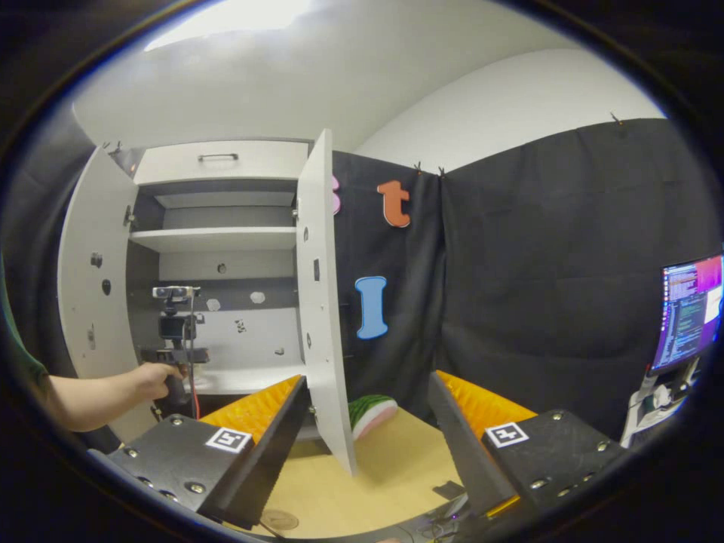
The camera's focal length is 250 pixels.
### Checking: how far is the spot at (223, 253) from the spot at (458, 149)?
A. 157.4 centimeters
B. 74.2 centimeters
A.

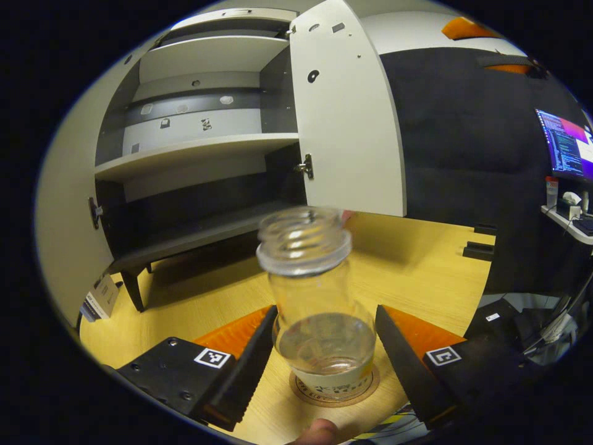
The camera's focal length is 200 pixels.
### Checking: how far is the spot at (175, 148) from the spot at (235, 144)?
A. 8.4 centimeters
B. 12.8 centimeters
B.

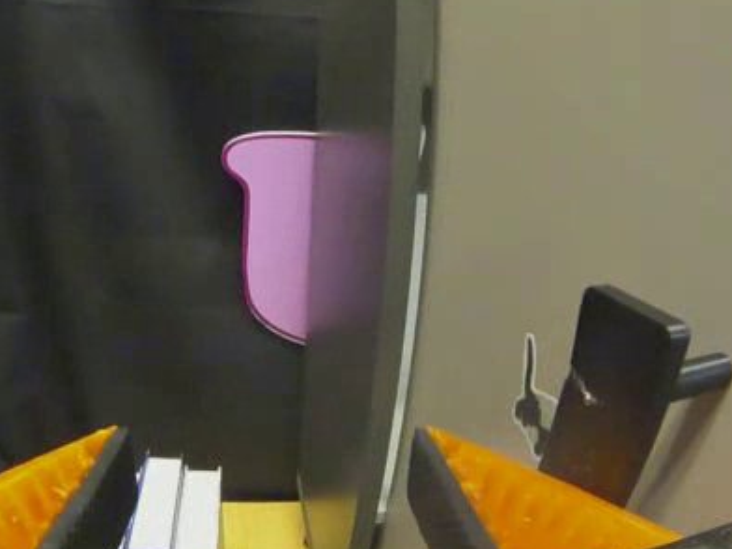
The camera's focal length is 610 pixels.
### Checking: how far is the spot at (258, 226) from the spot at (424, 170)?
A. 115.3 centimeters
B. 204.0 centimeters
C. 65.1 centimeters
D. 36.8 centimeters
D.

